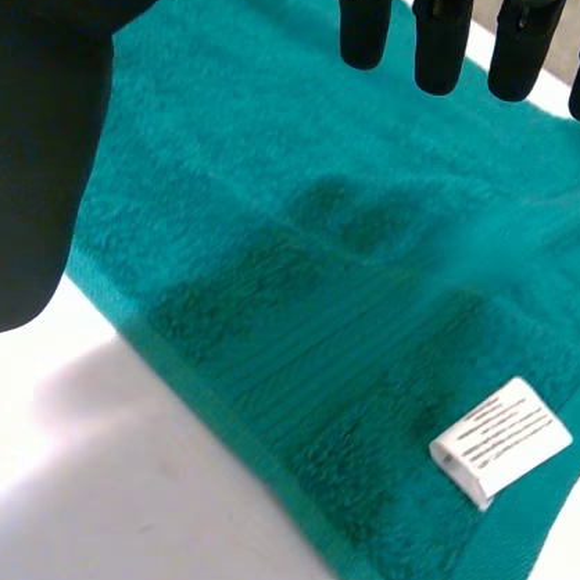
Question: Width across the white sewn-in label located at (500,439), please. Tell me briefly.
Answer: Looks like 23 millimetres.

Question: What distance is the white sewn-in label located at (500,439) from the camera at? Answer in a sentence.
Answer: It's about 163 millimetres away.

